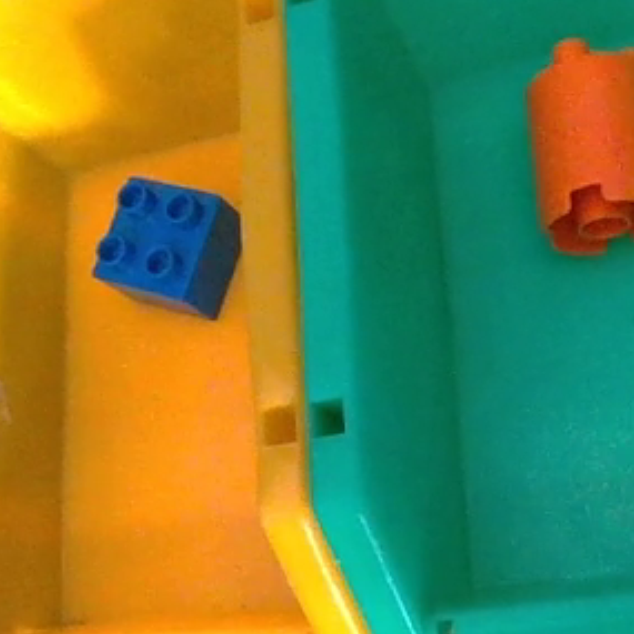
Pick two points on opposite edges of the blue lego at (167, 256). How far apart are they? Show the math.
Physical size ≈ 3.2 cm
Endpoints: (154, 303), (186, 190)
Apparent size = √((186 − 154)² + (303 − 190)²) = 117 px
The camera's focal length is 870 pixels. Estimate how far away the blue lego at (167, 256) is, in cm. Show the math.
Distance from the camera = focal length × physical size / apparent size = 870 × 3.2 / 117 = 23.8 cm
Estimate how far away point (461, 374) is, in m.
0.229
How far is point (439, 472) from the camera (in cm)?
19.9
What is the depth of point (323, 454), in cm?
15.3
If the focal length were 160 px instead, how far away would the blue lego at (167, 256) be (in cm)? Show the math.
Distance from the camera = focal length × physical size / apparent size = 160 × 3.2 / 117 = 4.4 cm
